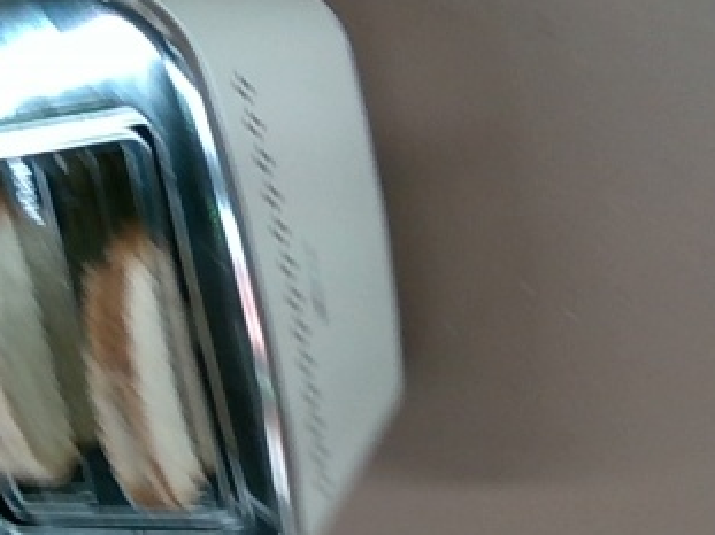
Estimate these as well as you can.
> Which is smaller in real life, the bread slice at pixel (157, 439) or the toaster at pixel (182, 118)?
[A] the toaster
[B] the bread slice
B
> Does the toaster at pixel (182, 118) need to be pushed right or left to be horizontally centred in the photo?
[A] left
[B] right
B
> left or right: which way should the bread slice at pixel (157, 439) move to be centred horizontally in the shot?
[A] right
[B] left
A
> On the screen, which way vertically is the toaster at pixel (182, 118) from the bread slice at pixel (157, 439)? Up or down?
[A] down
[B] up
B
